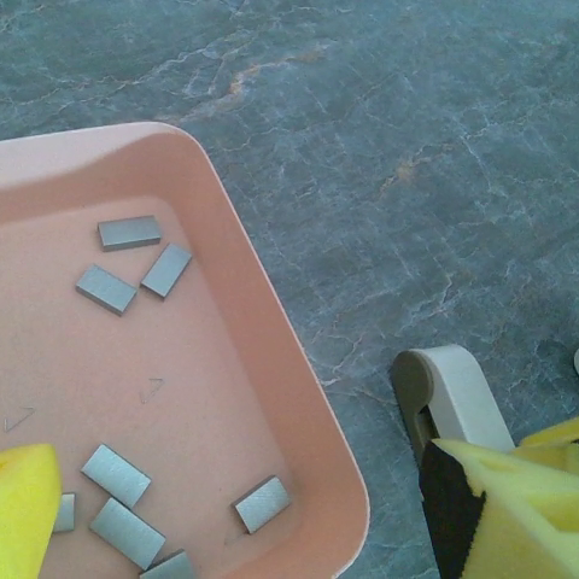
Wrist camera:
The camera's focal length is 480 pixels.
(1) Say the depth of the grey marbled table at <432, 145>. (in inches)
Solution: 12.0 inches
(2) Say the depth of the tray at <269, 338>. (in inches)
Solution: 7.3 inches
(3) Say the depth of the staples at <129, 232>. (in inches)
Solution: 8.5 inches
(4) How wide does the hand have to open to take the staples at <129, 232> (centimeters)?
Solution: 1.5 centimeters
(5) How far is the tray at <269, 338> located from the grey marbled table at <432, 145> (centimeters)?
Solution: 20.0 centimeters
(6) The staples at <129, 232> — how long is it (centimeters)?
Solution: 2.7 centimeters
